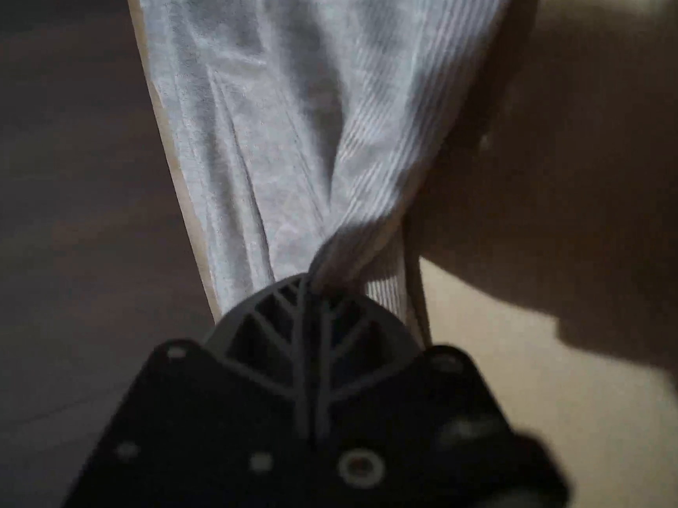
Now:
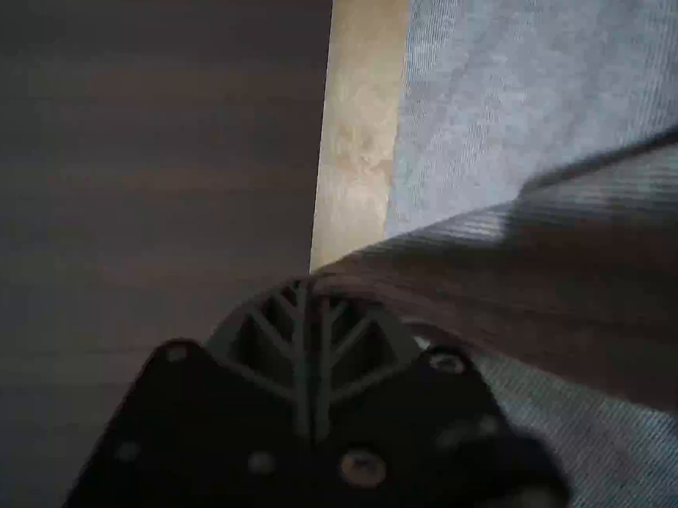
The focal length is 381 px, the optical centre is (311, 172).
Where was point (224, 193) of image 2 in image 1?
[139, 227]
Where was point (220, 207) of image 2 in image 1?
[139, 240]
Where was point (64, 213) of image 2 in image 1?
[6, 285]
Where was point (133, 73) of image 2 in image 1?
[29, 146]
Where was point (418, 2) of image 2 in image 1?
[154, 55]
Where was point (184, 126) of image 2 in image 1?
[86, 179]
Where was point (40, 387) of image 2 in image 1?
[36, 453]
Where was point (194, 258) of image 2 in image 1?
[131, 292]
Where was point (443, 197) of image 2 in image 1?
[190, 159]
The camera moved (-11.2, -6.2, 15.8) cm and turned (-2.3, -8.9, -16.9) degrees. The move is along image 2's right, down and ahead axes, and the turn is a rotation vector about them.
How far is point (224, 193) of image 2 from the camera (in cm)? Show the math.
In image 1: (139, 227)
Lens distortion: small
Without the rotation = (139, 227) rotated by (2.3, 8.9, 16.9) degrees = (200, 168)
Disparity in y = 168 - 193 = -25 px
Pixels from centre = 168 - 172 = -4 px
Depth = (focal length · move down - pixels from centre · move ahead) / disparity = (381 · (-6.2) - (-4) · 15.8) / (-25) = (-2362.2 - (-63.2)) / (-25) = -2299 / (-25) = 92.0 cm
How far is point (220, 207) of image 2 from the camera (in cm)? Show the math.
In image 1: (139, 240)
Lens distortion: small
Without the rotation = (139, 240) rotated by (2.3, 8.9, 16.9) degrees = (197, 180)
Disparity in y = 180 - 207 = -27 px
Pixels from centre = 180 - 172 = 8 px
Depth = (focal length · move down - pixels from centre · move ahead) / disparity = (381 · (-6.2) - 8 · 15.8) / (-27) = (-2362.2 - 126.4) / (-27) = -2488.6 / (-27) = 92.2 cm
